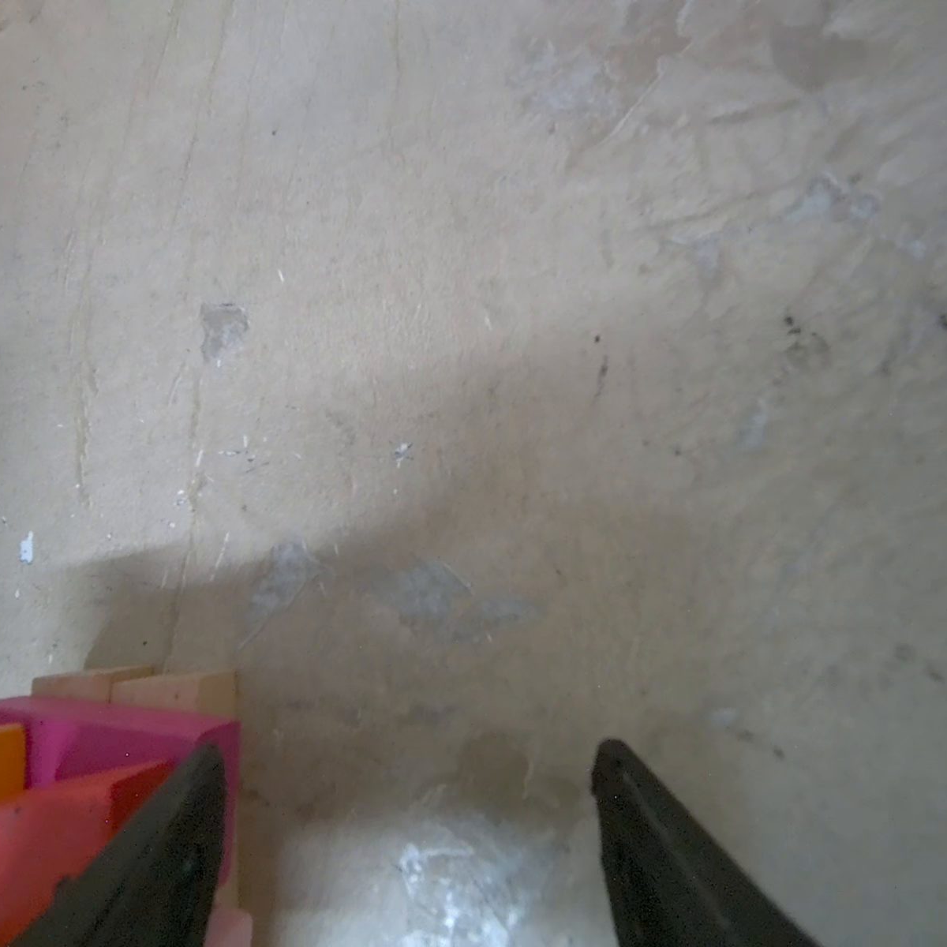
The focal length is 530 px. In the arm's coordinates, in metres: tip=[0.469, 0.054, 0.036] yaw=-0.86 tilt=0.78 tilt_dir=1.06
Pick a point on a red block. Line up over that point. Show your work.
Red block: pixel (60, 827)
Going straight down, the gripper lands at: (432, 747)
Offset right in the image ≈ -0.051 m
Offset up in the image ≈ -0.005 m
Image right, in the arm's axes = (cos(yaw), sin(yaw)) = (cos(-0.86), sin(-0.86)) = (0.652, -0.758)
Image up, in the arm's axes = (-sin(yaw), cos(yaw)) = (0.758, 0.652)
Move = offset right × image right + offset up × image up = -0.051 × (0.652, -0.758) + (-0.005) × (0.758, 0.652) = (-0.037, 0.035) m
New position = tip + move = (0.469, 0.054) + (-0.037, 0.035) = (0.432, 0.089) m
Distance to move = √((-0.037)² + 0.035²) = 0.051 m
Lined up to begin with (within 0.02 m)? 0.051 ≥ 0.02, so no
